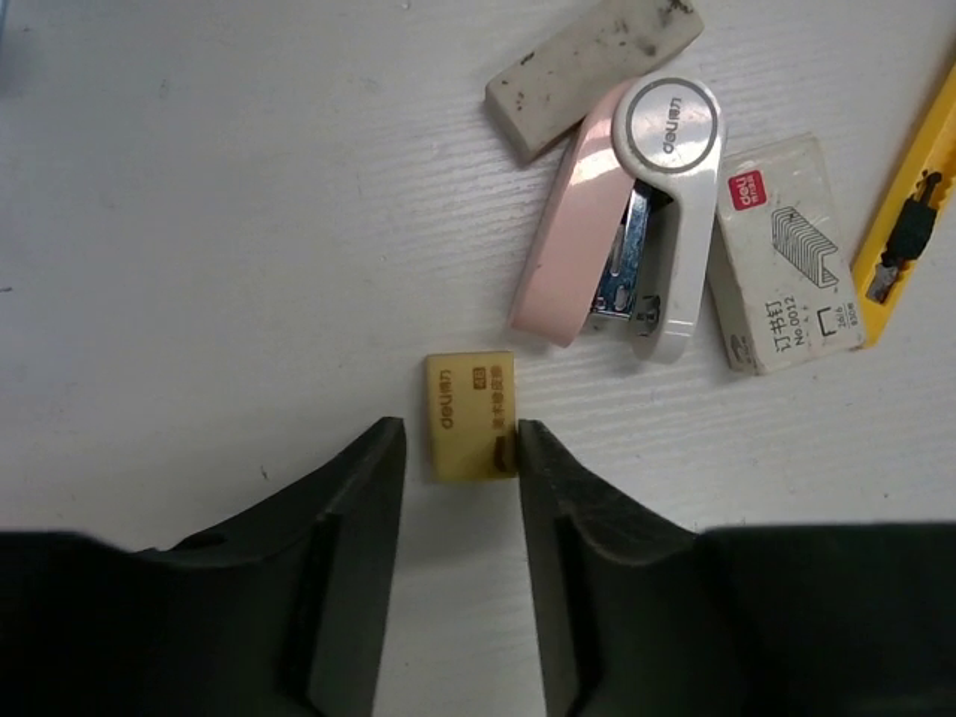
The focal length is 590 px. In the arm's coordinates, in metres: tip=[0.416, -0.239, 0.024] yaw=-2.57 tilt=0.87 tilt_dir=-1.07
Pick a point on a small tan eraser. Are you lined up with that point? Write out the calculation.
Small tan eraser: at (468, 416)
Spot straight below the gripper: (459, 430)
Offset right in the image ≈ 0.002 m
Offset up in the image ≈ 0.003 m
Image right, in the arm's axes = (cos(yaw), sin(yaw)) = (cos(-2.57), sin(-2.57)) = (-0.841, -0.541)
Image up, in the arm's axes = (-sin(yaw), cos(yaw)) = (0.541, -0.841)
Move = offset right × image right + offset up × image up = 0.002 × (-0.841, -0.541) + 0.003 × (0.541, -0.841) = (0.000, -0.004) m
Target = tip + move = (0.416, -0.239) + (0.000, -0.004) = (0.416, -0.243) m
Distance to move = √(0.000² + (-0.004)²) = 0.004 m
Lined up (within 0.02 m)? 0.004 < 0.02, so yes
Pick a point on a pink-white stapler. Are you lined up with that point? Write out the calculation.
Pink-white stapler: at (628, 211)
Spot straight below the gripper: (459, 430)
Offset right in the image ≈ 0.040 m
Offset up in the image ≈ 0.053 m
Image right, in the arm's axes = (cos(yaw), sin(yaw)) = (cos(-2.57), sin(-2.57)) = (-0.841, -0.541)
Image up, in the arm's axes = (-sin(yaw), cos(yaw)) = (0.541, -0.841)
Move = offset right × image right + offset up × image up = 0.040 × (-0.841, -0.541) + 0.053 × (0.541, -0.841) = (-0.005, -0.066) m
Target = tip + move = (0.416, -0.239) + (-0.005, -0.066) = (0.411, -0.305) m
Distance to move = √((-0.005)² + (-0.066)²) = 0.066 m
Lined up (within 0.02 m)? 0.066 ≥ 0.02, so no
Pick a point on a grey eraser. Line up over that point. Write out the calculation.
Grey eraser: at (595, 72)
Spot straight below the gripper: (459, 430)
Offset right in the image ≈ 0.035 m
Offset up in the image ≈ 0.089 m
Image right, in the arm's axes = (cos(yaw), sin(yaw)) = (cos(-2.57), sin(-2.57)) = (-0.841, -0.541)
Image up, in the arm's axes = (-sin(yaw), cos(yaw)) = (0.541, -0.841)
Move = offset right × image right + offset up × image up = 0.035 × (-0.841, -0.541) + 0.089 × (0.541, -0.841) = (0.019, -0.094) m
Target = tip + move = (0.416, -0.239) + (0.019, -0.094) = (0.435, -0.333) m
Distance to move = √(0.019² + (-0.094)²) = 0.096 m
Lined up to begin with (within 0.02 m)? 0.096 ≥ 0.02, so no
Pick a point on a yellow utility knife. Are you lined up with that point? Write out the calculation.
Yellow utility knife: at (911, 202)
Spot straight below the gripper: (459, 430)
Offset right in the image ≈ 0.122 m
Offset up in the image ≈ 0.059 m
Image right, in the arm's axes = (cos(yaw), sin(yaw)) = (cos(-2.57), sin(-2.57)) = (-0.841, -0.541)
Image up, in the arm's axes = (-sin(yaw), cos(yaw)) = (0.541, -0.841)
Move = offset right × image right + offset up × image up = 0.122 × (-0.841, -0.541) + 0.059 × (0.541, -0.841) = (-0.071, -0.116) m
Target = tip + move = (0.416, -0.239) + (-0.071, -0.116) = (0.345, -0.355) m
Distance to move = √((-0.071)² + (-0.116)²) = 0.136 m
Lined up (within 0.02 m)? 0.136 ≥ 0.02, so no
